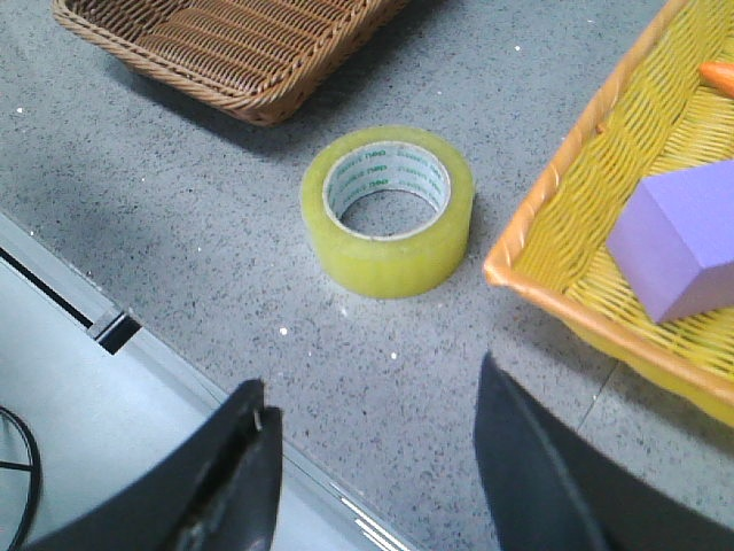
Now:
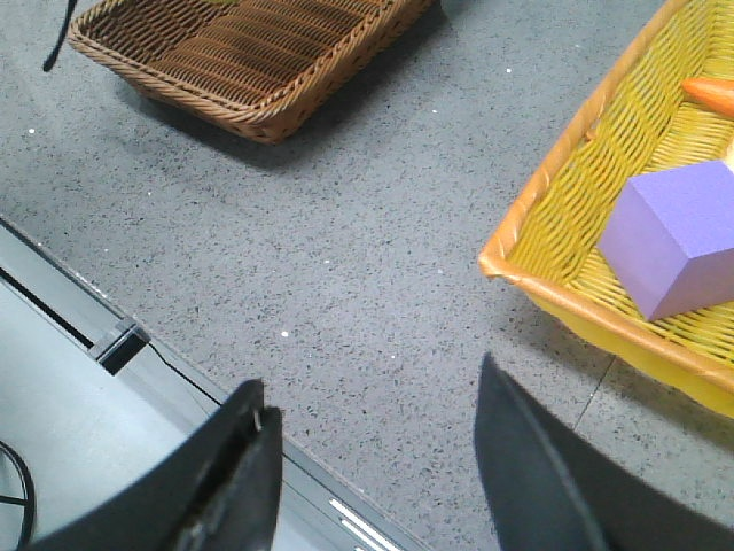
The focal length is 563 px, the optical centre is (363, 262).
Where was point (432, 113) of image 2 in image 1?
[437, 94]
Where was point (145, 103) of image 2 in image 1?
[136, 81]
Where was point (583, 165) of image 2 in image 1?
[594, 160]
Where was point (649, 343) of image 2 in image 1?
[659, 361]
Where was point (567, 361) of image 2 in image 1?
[571, 363]
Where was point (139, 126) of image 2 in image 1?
[131, 106]
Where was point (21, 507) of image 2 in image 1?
[27, 473]
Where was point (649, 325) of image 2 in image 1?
[657, 328]
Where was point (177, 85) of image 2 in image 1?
[169, 67]
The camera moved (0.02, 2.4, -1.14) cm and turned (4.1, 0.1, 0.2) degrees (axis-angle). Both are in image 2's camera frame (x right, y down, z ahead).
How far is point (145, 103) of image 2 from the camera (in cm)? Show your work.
Match in image 1: (136, 81)
Lens distortion: small
Corrected for the turn = (136, 81) rotated by (-4.1, -0.1, -0.2) degrees = (139, 125)
Disparity in y = 125 - 103 = 22 px
Pixels from centre = 125 - 262 = -137 px
Depth = (focal length * move down - pixels from centre * move ahead) / disparity = (563 * 2.4 - (-137) * (-1.14)) / 22 = (1351.2 - 156.18) / 22 = 1195.02 / 22 = 54.3 cm
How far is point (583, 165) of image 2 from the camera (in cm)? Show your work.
Match in image 1: (594, 160)
Lens distortion: small
Corrected for the turn = (594, 160) rotated by (-4.1, -0.1, -0.2) degrees = (590, 200)
Disparity in y = 200 - 165 = 35 px
Pixels from centre = 200 - 262 = -62 px
Depth = (focal length * move down - pixels from centre * move ahead) / disparity = (563 * 2.4 - (-62) * (-1.14)) / 35 = (1351.2 - 70.68) / 35 = 1280.52 / 35 = 36.6 cm
